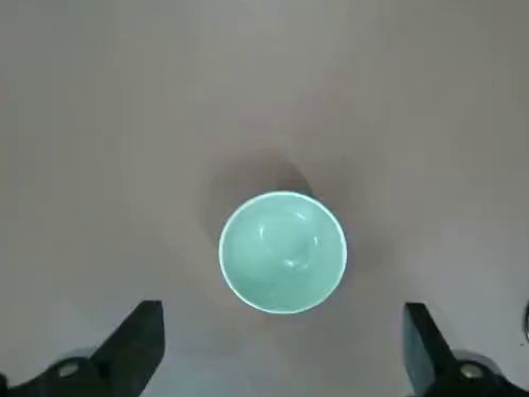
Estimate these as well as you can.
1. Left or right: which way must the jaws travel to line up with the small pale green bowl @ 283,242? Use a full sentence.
Aligning the TCP with the small pale green bowl @ 283,242 requires a shift to the left.
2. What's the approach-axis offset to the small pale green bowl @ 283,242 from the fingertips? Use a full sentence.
Along where the gripper points, the separation between its tips and the small pale green bowl @ 283,242 is 26.5 cm.
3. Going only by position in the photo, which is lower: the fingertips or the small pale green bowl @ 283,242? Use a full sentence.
The fingertips are lower in the photo.
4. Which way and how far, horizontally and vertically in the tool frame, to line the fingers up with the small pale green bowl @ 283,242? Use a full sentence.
Move the gripper 2.2 cm to the left and 5.3 cm down.
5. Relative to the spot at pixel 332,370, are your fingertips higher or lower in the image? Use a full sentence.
The fingertips are higher in the image.
